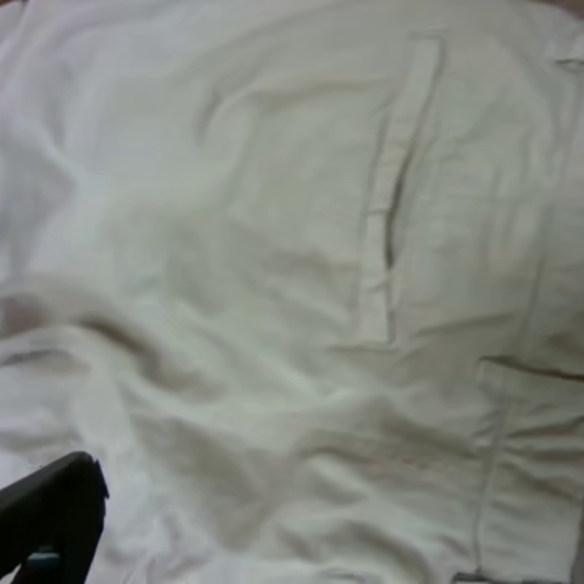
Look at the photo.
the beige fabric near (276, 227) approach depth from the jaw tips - 0.20 m.
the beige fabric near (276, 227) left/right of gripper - Left.
